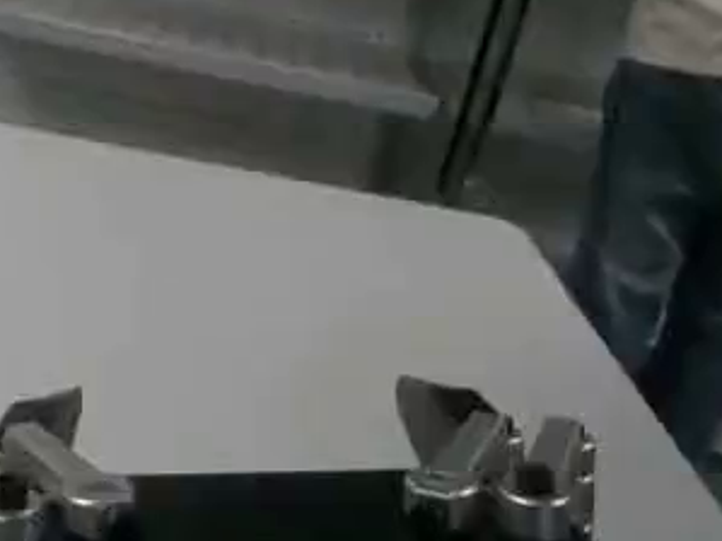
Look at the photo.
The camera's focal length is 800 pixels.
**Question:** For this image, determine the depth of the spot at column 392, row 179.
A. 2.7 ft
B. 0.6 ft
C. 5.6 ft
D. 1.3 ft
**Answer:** C

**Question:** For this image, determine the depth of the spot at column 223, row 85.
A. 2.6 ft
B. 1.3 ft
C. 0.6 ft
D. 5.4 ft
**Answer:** D

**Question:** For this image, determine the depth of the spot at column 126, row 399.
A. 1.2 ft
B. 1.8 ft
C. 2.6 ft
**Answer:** A

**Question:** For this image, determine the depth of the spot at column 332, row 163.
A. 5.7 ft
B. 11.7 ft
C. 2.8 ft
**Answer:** A

